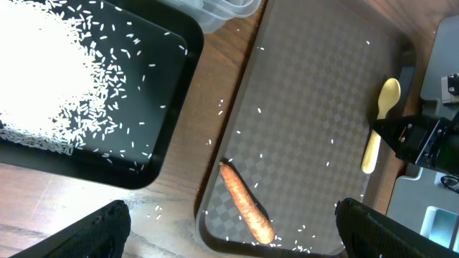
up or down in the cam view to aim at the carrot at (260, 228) Down.
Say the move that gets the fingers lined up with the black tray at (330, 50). 15.1cm right, then 2.5cm up.
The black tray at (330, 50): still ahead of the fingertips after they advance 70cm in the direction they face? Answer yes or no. No.
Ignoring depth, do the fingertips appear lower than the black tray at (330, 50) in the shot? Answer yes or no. Yes.
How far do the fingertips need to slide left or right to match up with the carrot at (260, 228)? 3.9cm right.
